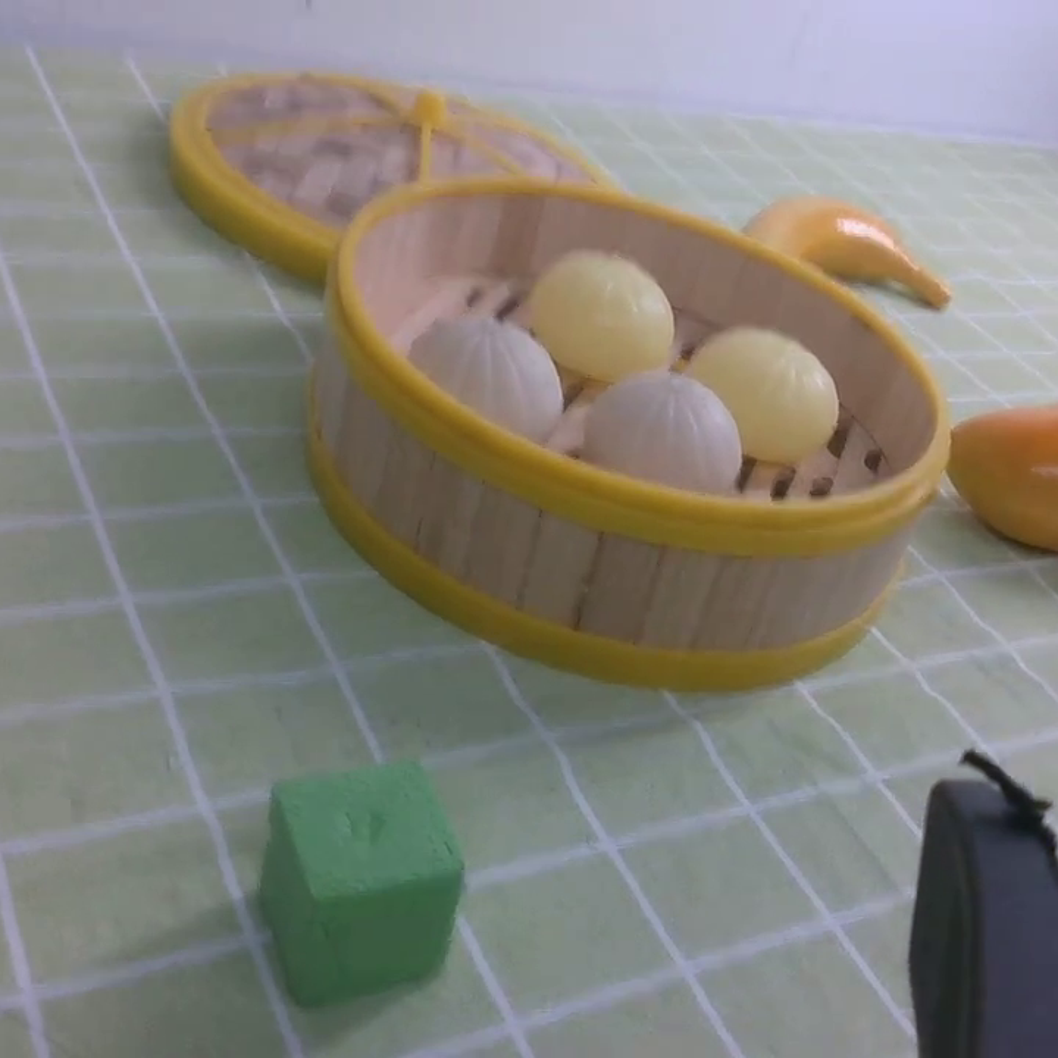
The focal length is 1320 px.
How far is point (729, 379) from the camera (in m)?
0.460
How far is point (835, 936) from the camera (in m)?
0.343
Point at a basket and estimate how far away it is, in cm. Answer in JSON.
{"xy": [589, 559], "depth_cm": 37.8}
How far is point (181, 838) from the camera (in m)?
0.316
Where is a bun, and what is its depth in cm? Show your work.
Location: (661, 426)
Edges: (586, 408), (740, 447)
Size in the image = sqrt((740 - 586)^2 + (447 - 408)^2) = 159 px
True size ≈ 5.0 cm
Depth = focal length * true size / size in the image = 1320 * 5.0 / 159 = 41.5 cm
